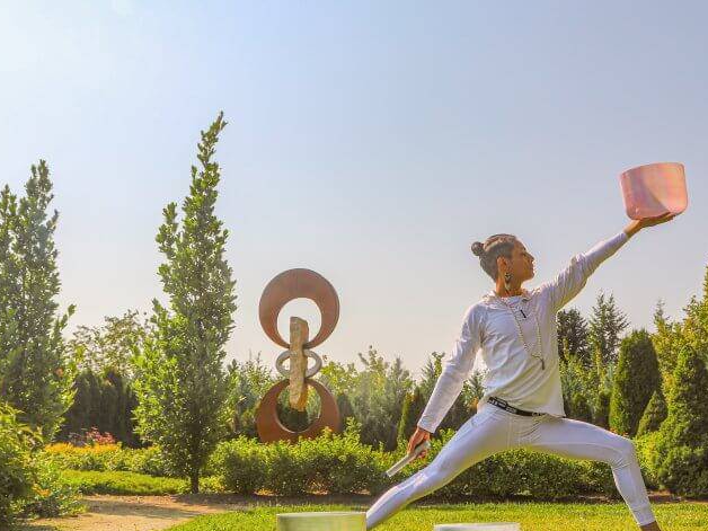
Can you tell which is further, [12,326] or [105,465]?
[105,465]

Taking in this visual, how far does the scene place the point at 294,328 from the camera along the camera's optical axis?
14.1 metres

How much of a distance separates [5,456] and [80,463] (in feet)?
29.3

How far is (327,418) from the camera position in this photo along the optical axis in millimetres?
14414

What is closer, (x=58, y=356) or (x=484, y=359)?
(x=484, y=359)

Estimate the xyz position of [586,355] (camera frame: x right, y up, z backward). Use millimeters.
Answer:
(8687, -3364, -31466)

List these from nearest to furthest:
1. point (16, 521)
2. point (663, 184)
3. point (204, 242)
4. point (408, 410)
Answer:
point (663, 184) < point (16, 521) < point (204, 242) < point (408, 410)

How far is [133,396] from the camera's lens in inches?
997

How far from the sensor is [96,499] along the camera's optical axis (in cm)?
1183

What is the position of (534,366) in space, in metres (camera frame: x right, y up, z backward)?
(1.08, -0.61, -5.07)

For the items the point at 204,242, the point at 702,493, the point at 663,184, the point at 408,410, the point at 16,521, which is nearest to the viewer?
the point at 663,184

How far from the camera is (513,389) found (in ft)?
16.6

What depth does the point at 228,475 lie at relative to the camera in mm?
12181

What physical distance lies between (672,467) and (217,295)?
7.09m

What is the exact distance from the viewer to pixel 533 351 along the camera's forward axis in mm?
5093

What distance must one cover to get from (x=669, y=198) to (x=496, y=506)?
6.24 meters

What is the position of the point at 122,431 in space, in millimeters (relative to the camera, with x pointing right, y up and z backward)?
(-6655, -4779, -25187)

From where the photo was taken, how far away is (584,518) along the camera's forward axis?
849cm

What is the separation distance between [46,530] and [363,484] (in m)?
4.60

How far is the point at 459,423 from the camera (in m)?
16.3

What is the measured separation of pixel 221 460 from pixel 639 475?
819 centimetres

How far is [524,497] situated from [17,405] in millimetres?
6986

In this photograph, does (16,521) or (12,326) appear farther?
(12,326)
